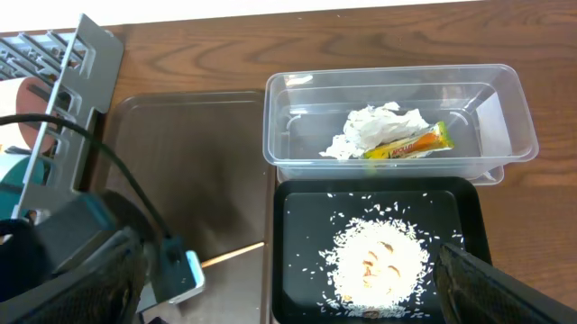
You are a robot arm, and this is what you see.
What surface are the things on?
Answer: They are on a brown wooden tabletop with visible grain.
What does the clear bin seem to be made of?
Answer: It seems to be made of transparent plastic.
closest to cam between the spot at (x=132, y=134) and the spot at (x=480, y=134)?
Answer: the spot at (x=480, y=134)
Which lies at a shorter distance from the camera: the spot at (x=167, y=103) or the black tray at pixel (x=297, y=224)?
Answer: the black tray at pixel (x=297, y=224)
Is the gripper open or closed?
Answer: The gripper appears open, with its dark fingers wide apart at the bottom edges.
